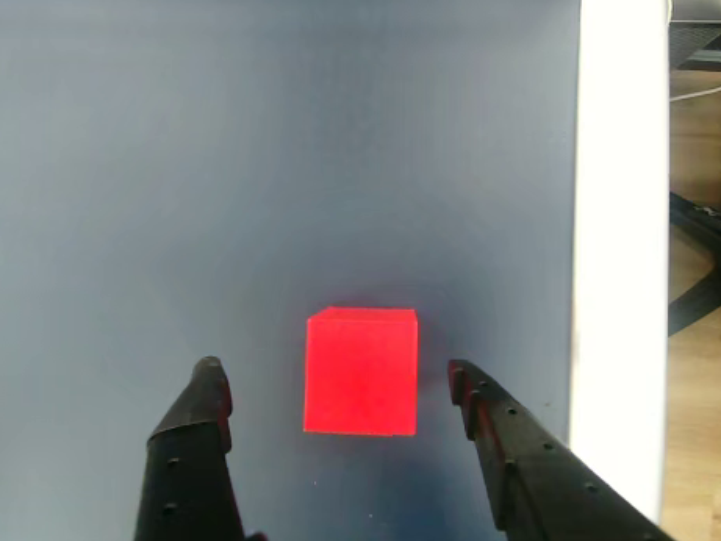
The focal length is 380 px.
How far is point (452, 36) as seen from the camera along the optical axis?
0.521 feet

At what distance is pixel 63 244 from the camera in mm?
174

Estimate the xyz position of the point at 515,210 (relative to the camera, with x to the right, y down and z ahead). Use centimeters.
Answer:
(6.6, -2.6, 15.9)

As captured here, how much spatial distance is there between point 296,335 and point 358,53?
124 mm

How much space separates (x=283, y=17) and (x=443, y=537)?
0.231m

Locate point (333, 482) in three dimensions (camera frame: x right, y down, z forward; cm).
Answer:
(-1.1, 8.9, 16.8)

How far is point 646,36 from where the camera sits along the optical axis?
15.2 centimetres

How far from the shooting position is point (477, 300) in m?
0.161

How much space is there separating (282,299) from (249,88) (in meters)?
0.093

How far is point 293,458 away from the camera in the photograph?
169 millimetres

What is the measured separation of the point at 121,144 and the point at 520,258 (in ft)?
0.589

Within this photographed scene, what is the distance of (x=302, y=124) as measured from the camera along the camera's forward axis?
16.5 cm

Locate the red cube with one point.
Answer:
(358, 371)

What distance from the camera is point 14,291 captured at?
17.7cm

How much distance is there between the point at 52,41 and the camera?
0.172 meters
